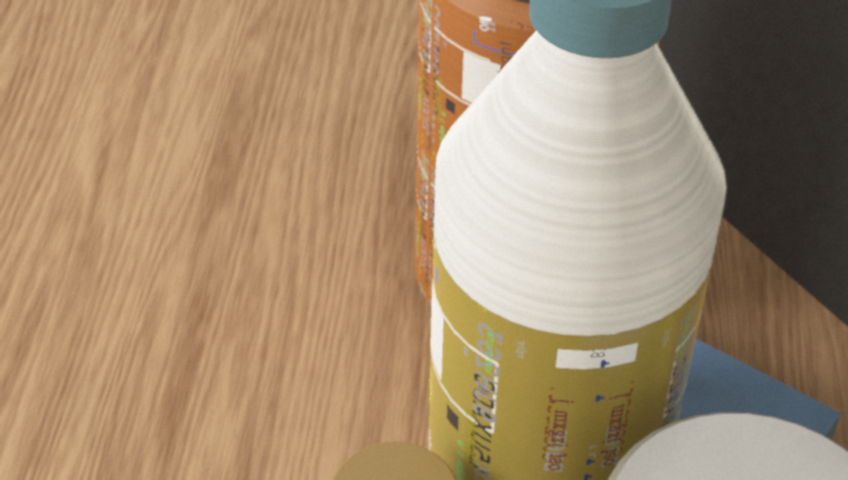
[request] What's the depth of pixel x=489, y=14 in this frame? Tell me briefly.
[reply] I'd say 411 mm.
[request] How far off is pixel x=819, y=124 from pixel x=800, y=225? Tell me briefly.
[reply] Close to 43 mm.
[request] What's the depth to pixel x=492, y=353? Tell me briefly.
[reply] 369 mm or so.
[request] How far away from the viewer does pixel x=819, y=124 sit? Tell me briefly.
[reply] Around 485 mm.
[request] From where this photo was taken, how far away is pixel x=699, y=61? Tell me briefly.
[reply] Approximately 525 mm.
[request] Looking at this photo, is pixel x=659, y=253 farther from the camera than pixel x=800, y=225?
[reply] No
[request] Depth reading at pixel x=433, y=1? Tell me briefly.
[reply] Roughly 425 mm from the viewpoint.
[request] Please estimate how far pixel x=659, y=253 lies from pixel x=433, y=1. Tell me briefly.
[reply] 118 mm or so.
